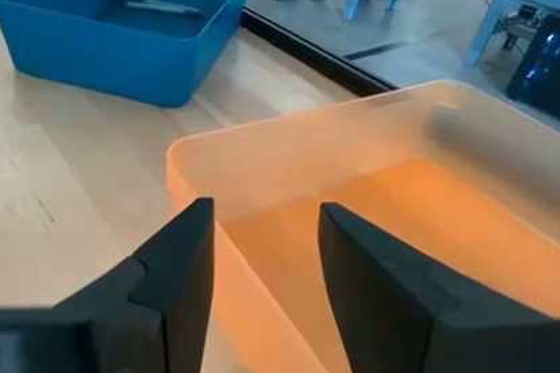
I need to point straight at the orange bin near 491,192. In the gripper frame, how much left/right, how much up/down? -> Go 7.8in to the right and 3.8in down.
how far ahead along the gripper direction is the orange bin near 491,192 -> The orange bin near 491,192 is 8.3in ahead.
